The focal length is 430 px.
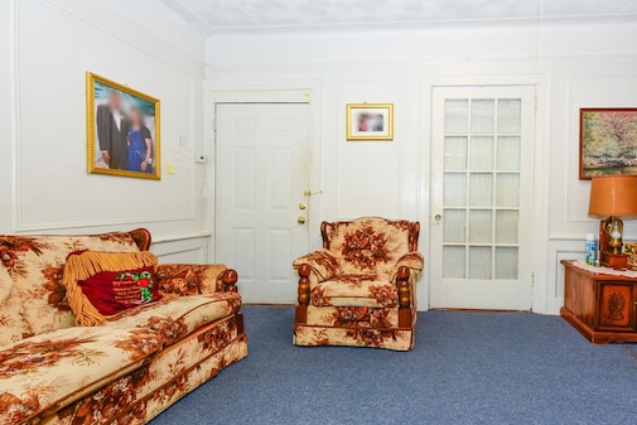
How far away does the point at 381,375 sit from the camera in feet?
8.07

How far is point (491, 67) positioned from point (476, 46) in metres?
0.24

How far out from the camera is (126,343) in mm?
1736

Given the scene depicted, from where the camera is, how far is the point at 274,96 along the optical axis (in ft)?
13.6

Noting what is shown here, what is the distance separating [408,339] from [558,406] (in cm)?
99

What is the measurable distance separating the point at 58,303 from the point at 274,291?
7.46 feet

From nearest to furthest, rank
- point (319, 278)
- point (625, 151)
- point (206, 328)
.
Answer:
point (206, 328), point (319, 278), point (625, 151)

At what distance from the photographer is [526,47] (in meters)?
3.78

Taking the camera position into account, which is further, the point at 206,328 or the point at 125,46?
the point at 125,46

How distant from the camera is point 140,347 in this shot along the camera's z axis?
5.77 ft

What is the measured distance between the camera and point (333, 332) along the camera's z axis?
295 cm

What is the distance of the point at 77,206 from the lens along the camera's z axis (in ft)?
8.97

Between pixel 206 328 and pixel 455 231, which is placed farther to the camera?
pixel 455 231

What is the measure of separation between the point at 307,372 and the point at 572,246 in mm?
2720

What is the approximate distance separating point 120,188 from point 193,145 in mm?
1082

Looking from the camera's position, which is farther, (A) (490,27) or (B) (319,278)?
(A) (490,27)

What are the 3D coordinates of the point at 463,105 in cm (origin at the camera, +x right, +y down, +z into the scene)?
(136, -100, 394)

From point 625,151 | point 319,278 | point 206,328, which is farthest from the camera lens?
point 625,151

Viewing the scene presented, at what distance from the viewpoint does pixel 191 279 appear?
2629mm

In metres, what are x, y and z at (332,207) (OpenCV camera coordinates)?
(0.14, -0.05, 4.09)

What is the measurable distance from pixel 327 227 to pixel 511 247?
5.75 feet

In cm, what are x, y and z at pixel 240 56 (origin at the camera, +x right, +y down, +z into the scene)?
(-75, -151, 421)

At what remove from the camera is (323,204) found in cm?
410
